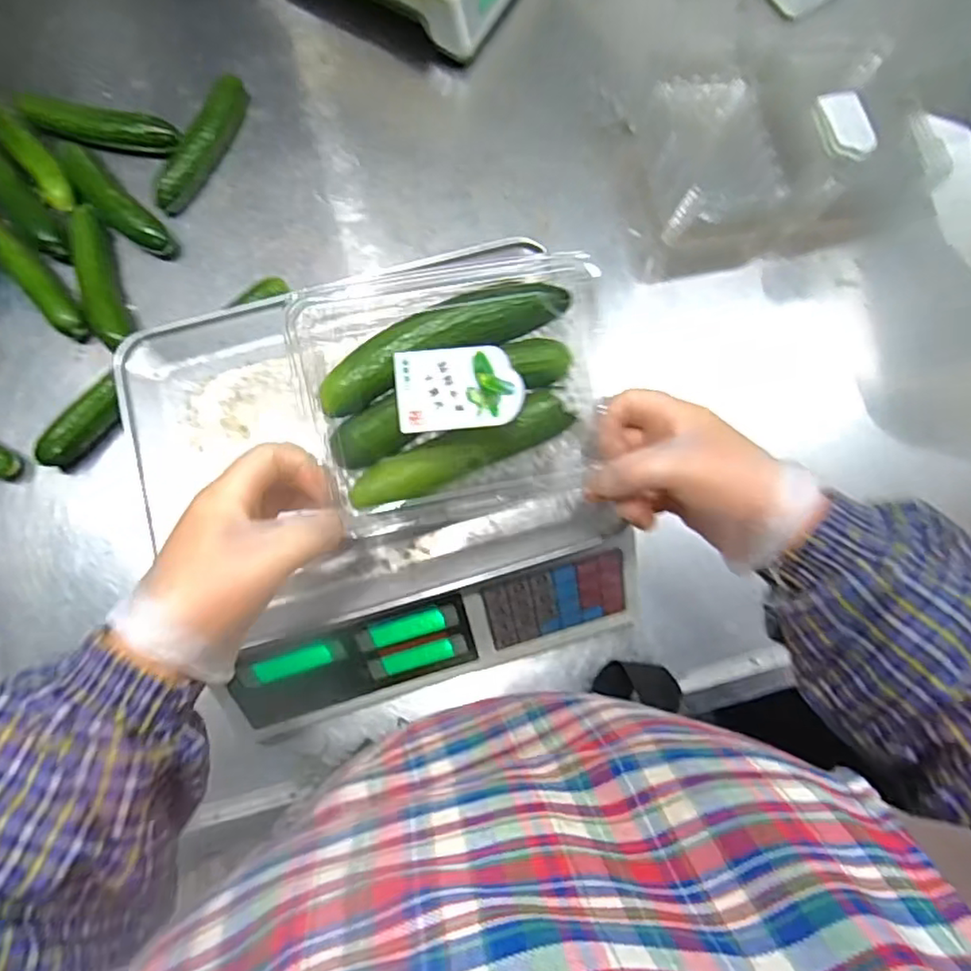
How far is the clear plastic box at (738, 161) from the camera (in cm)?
59.6
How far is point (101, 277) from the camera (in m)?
0.561
